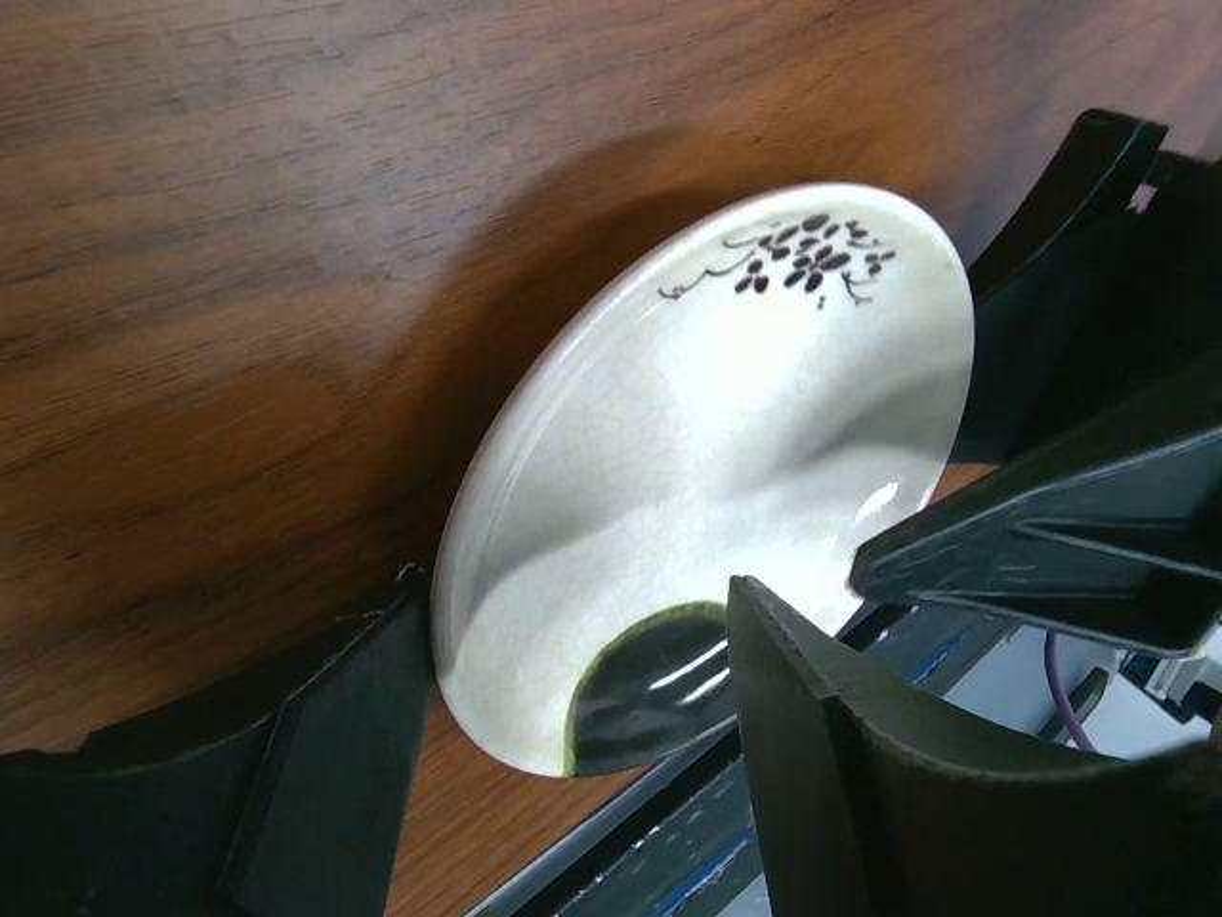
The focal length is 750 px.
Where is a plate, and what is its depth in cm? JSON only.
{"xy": [726, 421], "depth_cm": 17.3}
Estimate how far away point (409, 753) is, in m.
0.125
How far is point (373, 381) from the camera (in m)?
0.122
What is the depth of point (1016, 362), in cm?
20.5
